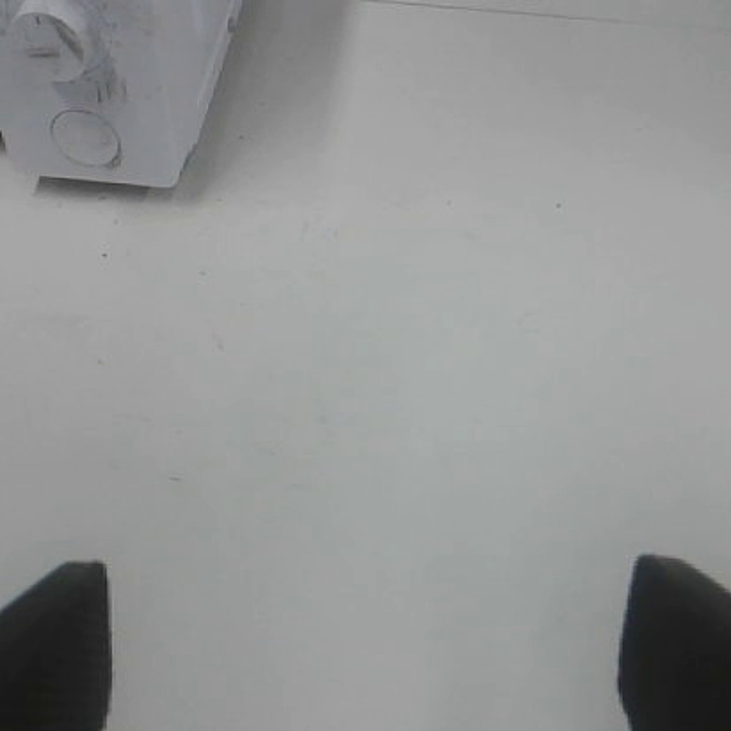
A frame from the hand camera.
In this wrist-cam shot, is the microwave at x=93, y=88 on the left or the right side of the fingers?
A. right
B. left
B.
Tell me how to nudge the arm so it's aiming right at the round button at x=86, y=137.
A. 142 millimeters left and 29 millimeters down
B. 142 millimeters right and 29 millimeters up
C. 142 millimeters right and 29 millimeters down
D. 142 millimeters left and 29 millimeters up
D.
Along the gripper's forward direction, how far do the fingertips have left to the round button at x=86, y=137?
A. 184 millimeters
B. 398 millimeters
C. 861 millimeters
B.
